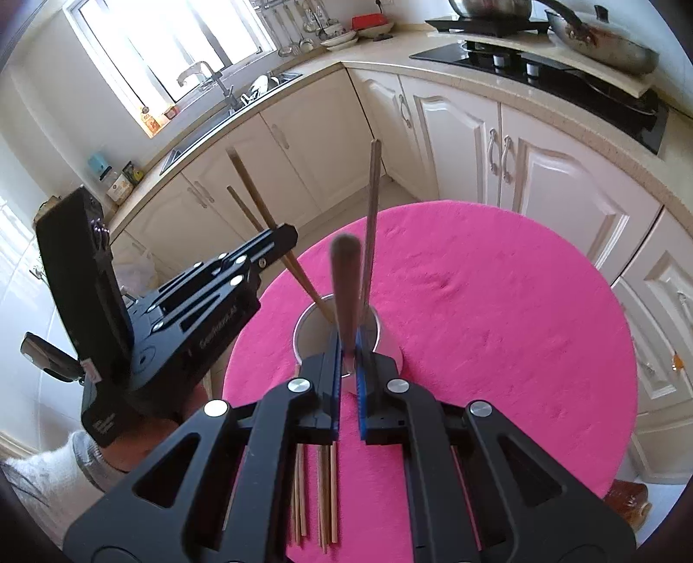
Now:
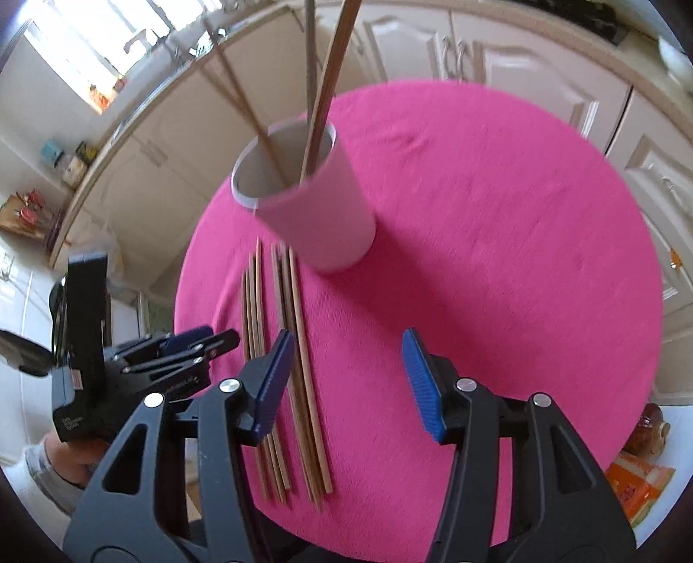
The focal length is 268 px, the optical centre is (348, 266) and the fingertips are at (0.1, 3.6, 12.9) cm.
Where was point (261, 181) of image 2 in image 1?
[314, 338]
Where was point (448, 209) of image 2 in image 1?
[462, 360]
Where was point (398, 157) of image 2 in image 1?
[431, 301]
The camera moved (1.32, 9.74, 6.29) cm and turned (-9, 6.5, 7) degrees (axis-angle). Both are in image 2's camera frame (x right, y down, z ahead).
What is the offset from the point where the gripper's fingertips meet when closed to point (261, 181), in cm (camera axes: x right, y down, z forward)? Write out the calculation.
Same point in image 1: (314, 338)
Lens distortion: small
Corrected for the turn = (314, 338) rotated by (9, -6.5, -7) degrees = (291, 301)
Disparity in y = 301 - 181 = 120 px
Pixels from centre = 301 - 266 = 35 px
Depth = (focal length * move down - pixels from centre * move ahead) / disparity = (268 * 9.74 - 35 * 6.29) / 120 = (2610.32 - 220.15) / 120 = 2390.17 / 120 = 19.9 cm
Right of the camera ≈ -7.0 cm
Down from the camera ≈ -6.8 cm
Offset = (right, down, depth) - fingertips = (-7.0, -6.8, 19.9) - (0.1, 3.6, 12.9) = (-7.1, -10.4, 7.0) cm
Would the fingertips close on that exact spot? no
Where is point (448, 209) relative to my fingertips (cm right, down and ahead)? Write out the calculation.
Same point in image 1: (462, 360)
Lens distortion: too large to triangulate
Estimated depth ≈ 22.5 cm
Right of the camera ≈ 9.0 cm
Down from the camera ≈ -5.1 cm
Offset = (right, down, depth) - fingertips = (9.0, -5.1, 22.5) - (0.1, 3.6, 12.9) = (8.9, -8.7, 9.6) cm
Would the fingertips close on that exact spot? no
